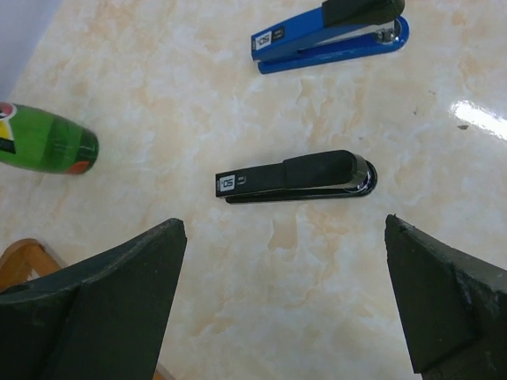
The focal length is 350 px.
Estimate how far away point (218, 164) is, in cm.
37.4
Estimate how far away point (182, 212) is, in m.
0.38
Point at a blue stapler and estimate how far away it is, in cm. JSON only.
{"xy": [359, 23], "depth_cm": 29.2}
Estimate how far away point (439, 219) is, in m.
0.30
